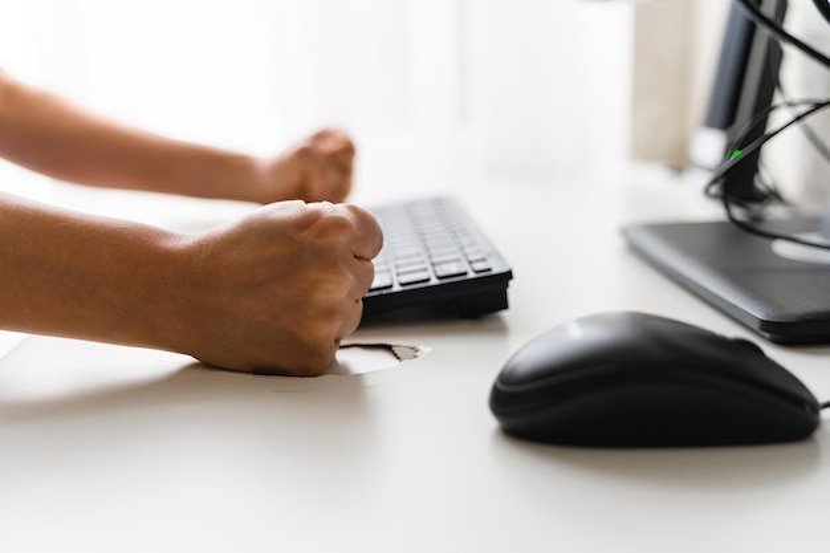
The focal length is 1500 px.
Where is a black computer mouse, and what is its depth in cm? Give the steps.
Pixel: (649, 386)
Opposite edges: (497, 378), (816, 399)
Size in the image = sqrt((816 - 497)^2 + (399 - 378)^2) = 320 px
Actual size ≈ 10.8 cm
Distance from the camera = focal length * actual size / size in the image = 1500 * 10.8 / 320 = 50.6 cm
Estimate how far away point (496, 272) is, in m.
0.671
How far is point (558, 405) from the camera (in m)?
0.505
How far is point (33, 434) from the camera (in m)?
0.549
